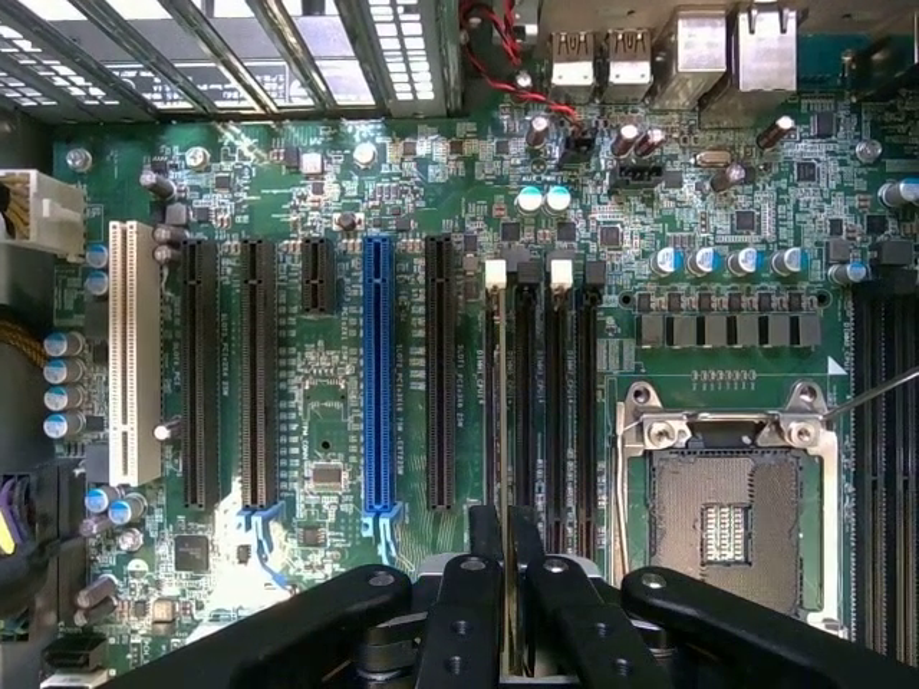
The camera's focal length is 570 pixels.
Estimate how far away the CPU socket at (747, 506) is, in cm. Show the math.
Real size ≈ 7.6 cm
Endpoints: (615, 506), (837, 506)
Apparent size = 837 − 615 = 222 px
Depth = focal length × real size ÷ apparent size = 570 × 7.6 ÷ 222 = 19.5 cm
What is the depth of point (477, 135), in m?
0.193
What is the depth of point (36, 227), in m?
0.173
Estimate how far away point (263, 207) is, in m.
0.195
